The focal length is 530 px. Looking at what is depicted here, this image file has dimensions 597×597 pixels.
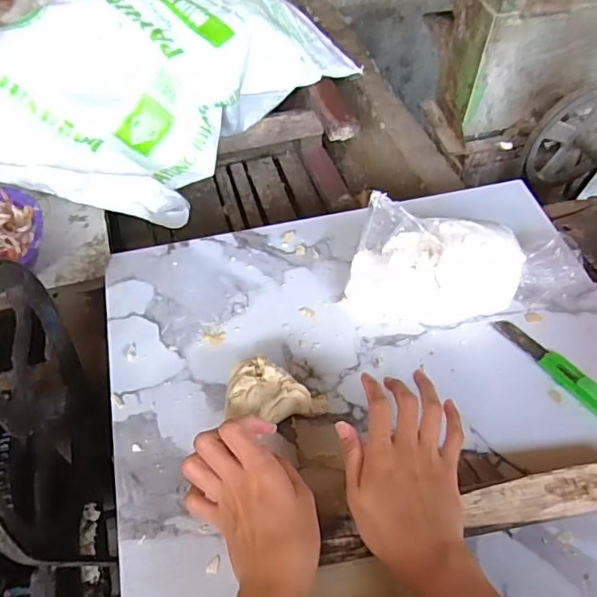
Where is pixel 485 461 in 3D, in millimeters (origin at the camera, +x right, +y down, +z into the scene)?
(159, 139, 434)

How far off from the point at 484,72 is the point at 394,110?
25.5 centimetres

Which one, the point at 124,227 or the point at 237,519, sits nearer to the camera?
the point at 237,519

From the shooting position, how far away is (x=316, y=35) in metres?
1.081

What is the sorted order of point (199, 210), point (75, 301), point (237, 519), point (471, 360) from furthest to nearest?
1. point (199, 210)
2. point (75, 301)
3. point (471, 360)
4. point (237, 519)

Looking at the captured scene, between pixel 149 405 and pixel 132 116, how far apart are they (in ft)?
2.065

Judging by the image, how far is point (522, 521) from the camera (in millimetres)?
380

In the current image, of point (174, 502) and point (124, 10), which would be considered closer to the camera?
point (174, 502)

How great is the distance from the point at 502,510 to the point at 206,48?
0.830m

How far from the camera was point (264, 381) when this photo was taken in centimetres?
44.6

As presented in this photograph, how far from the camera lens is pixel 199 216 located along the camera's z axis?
116.3 centimetres

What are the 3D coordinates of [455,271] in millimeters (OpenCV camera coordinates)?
(145, -24, 486)

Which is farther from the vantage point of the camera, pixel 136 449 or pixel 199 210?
pixel 199 210

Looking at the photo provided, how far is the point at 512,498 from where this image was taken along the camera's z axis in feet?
1.268

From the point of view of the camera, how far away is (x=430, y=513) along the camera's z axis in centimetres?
34.9

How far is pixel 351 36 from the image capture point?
1243 millimetres

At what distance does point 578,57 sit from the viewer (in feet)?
2.968

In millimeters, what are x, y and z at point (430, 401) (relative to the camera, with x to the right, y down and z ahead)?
(102, 80, 401)

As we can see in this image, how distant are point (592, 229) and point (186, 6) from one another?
743mm

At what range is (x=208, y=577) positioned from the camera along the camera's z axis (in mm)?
391

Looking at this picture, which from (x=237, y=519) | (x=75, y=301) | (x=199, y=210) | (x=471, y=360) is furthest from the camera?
(x=199, y=210)

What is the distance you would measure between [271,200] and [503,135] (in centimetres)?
48.9

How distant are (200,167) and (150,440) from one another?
60.4 centimetres
